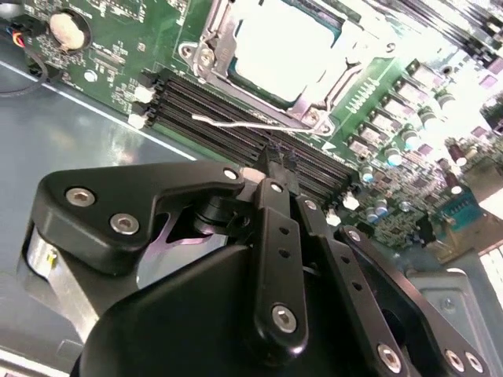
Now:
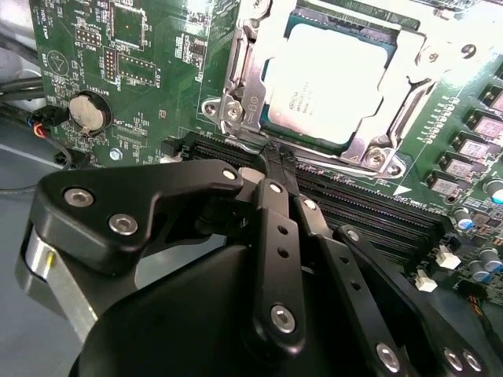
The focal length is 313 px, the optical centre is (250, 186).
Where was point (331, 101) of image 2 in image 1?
[286, 65]
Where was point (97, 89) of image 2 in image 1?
[80, 10]
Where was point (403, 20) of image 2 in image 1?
[350, 12]
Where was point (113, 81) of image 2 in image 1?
[97, 6]
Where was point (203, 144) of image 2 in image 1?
[175, 81]
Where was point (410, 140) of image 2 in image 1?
[340, 107]
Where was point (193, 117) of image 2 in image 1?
[169, 55]
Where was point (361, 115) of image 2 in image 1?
[307, 81]
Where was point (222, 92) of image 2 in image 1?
[199, 39]
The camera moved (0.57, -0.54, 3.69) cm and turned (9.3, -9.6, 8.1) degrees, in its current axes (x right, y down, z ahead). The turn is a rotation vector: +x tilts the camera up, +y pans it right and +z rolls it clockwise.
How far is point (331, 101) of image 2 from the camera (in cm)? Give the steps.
In image 1: (286, 65)
Lens distortion: small
With the camera's turn undone = (286, 65) rotated by (-9.3, 9.6, -8.1) degrees = (324, 110)
Disparity in y = 110 − 101 = 9 px, too small to triangulate
Depth by eye ≈ 13.1 cm
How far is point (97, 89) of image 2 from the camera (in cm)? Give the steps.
In image 1: (80, 10)
Lens distortion: small
With the camera's turn undone = (80, 10) rotated by (-9.3, 9.6, -8.1) degrees = (135, 100)
Disparity in x = 135 − 97 = 38 px
Pixels from centre = 135 − 250 = -115 px
Depth = (focal length × move right − pixels from centre × move ahead) ÷ disparity = (313 × 0.57 − (-115) × 3.69) ÷ 38 = (178.41 − (-424.35)) ÷ 38 = 602.76 ÷ 38 = 15.9 cm
